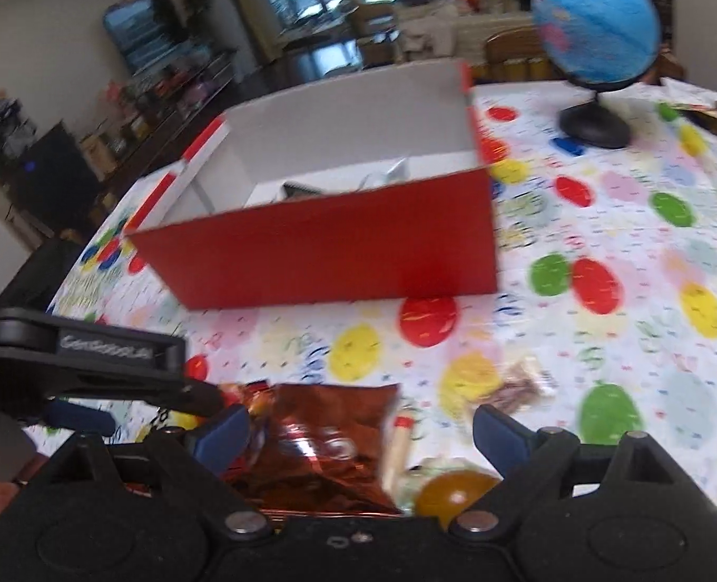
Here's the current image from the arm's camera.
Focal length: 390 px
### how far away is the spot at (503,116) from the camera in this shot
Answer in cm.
43.0

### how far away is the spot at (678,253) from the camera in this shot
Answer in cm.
23.8

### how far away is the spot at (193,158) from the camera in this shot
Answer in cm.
35.4

